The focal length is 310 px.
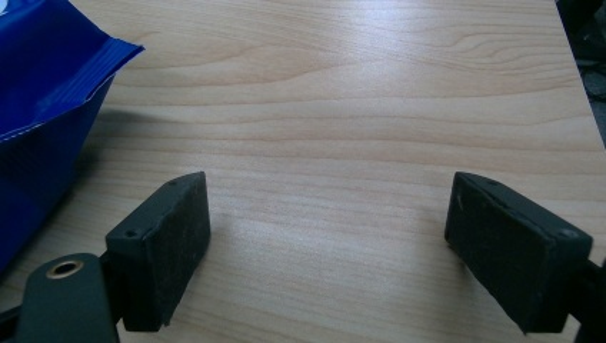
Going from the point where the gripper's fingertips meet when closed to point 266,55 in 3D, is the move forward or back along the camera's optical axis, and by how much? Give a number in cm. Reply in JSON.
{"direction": "forward", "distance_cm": 3.2}

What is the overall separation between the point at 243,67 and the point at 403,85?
0.235ft

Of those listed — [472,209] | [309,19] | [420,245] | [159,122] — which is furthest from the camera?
[309,19]

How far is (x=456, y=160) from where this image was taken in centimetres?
11.6

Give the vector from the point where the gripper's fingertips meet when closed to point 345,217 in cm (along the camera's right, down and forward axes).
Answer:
(0.6, 0.9, -0.7)

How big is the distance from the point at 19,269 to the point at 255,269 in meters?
0.075

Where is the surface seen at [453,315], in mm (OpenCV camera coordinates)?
(45, 42, 91)

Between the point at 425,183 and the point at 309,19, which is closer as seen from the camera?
the point at 425,183

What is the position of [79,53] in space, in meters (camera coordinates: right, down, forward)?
(-0.080, -0.042, 0.111)

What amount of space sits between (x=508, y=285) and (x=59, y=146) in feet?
0.431

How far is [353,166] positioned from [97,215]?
0.091m

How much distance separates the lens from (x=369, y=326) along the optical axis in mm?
89

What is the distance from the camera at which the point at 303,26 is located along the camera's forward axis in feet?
0.506

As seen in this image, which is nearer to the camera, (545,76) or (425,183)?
(425,183)

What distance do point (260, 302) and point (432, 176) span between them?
73mm

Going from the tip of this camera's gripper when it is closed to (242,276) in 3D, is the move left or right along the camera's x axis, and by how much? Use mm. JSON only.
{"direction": "left", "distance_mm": 27}

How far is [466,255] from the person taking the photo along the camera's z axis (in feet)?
0.264

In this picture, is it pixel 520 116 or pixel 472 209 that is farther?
pixel 520 116

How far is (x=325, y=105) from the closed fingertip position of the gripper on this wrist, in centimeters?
3.8

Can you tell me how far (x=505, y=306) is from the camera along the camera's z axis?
6.8cm

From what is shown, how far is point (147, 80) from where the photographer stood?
0.137 m

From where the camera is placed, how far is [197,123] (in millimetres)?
125

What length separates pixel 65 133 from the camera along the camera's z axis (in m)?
0.100

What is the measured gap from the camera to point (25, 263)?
0.099 meters

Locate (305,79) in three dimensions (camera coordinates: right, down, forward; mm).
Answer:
(1, -41, 137)

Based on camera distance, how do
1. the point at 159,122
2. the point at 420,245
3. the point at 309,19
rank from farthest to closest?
the point at 309,19 > the point at 159,122 > the point at 420,245

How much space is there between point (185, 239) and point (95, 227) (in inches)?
2.00
